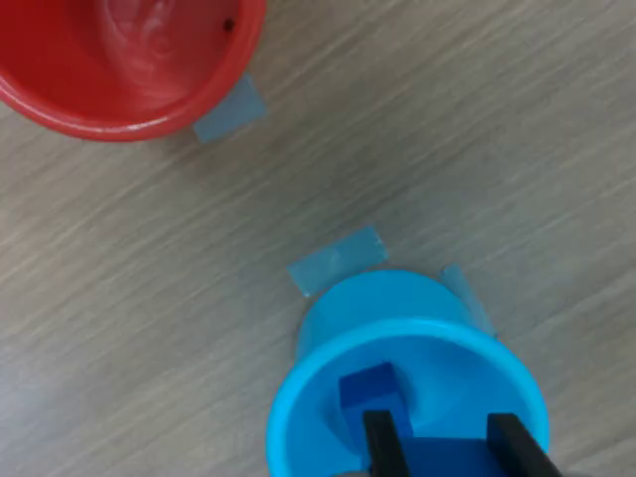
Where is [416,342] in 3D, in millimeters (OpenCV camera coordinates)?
(46, 47, 279)

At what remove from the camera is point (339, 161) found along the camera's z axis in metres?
0.262

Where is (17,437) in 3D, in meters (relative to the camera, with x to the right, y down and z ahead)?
(-0.149, 0.098, 0.304)

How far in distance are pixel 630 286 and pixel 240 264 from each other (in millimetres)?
177

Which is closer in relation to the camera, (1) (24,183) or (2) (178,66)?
(2) (178,66)

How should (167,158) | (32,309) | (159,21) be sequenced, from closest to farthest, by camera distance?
1. (159,21)
2. (167,158)
3. (32,309)

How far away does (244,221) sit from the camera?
270 millimetres

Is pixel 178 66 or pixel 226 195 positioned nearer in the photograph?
pixel 178 66

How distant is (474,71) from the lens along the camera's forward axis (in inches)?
9.85

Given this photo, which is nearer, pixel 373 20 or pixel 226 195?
pixel 373 20

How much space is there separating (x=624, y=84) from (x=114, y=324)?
246mm

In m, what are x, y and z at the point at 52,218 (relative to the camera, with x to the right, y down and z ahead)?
(-0.117, -0.010, 0.270)

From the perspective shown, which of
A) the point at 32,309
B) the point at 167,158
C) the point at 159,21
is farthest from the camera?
the point at 32,309

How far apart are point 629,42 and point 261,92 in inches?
5.90

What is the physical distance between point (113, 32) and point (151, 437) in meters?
0.191

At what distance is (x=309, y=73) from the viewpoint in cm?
25.1

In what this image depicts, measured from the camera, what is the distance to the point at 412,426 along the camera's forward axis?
0.291m

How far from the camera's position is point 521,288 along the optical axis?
0.915 ft

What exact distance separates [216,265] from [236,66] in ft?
0.387

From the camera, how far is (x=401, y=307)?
217 mm

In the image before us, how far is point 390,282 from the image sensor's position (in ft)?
0.830

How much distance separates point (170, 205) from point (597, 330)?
20.4 cm

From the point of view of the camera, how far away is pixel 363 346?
0.918 ft
